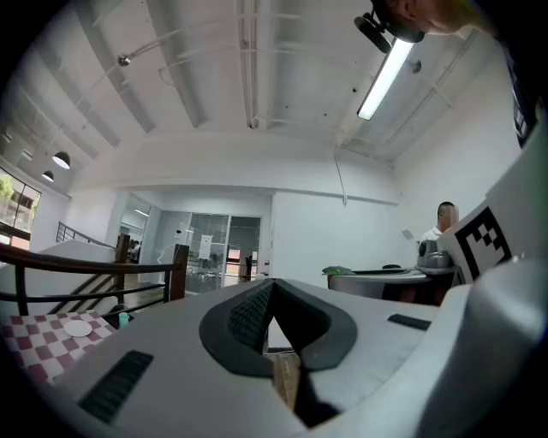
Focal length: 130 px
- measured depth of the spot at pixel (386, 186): 6 ft.
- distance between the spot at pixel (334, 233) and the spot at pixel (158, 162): 10 ft.
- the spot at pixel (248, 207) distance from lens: 12 ft.
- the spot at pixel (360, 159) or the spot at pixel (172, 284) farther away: The spot at pixel (360, 159).
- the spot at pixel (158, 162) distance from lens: 6 ft.
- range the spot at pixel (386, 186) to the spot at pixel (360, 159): 2 ft.
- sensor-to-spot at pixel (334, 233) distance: 5 ft.
